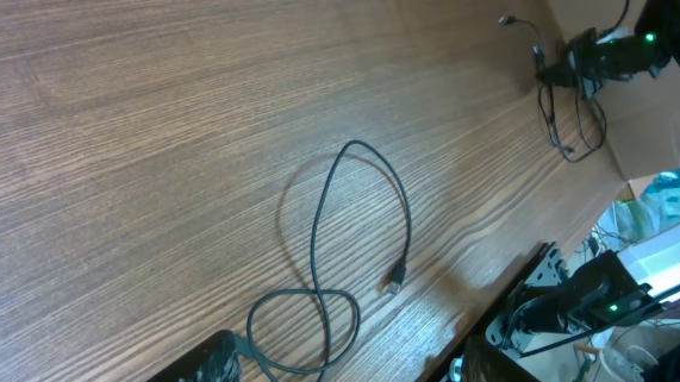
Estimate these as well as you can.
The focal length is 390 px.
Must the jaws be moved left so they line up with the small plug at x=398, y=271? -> No
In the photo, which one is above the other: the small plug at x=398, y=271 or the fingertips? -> The small plug at x=398, y=271
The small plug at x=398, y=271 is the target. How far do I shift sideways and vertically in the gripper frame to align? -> 5.0 centimetres right and 18.9 centimetres down
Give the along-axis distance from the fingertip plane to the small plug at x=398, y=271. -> Approx. 31.1 centimetres
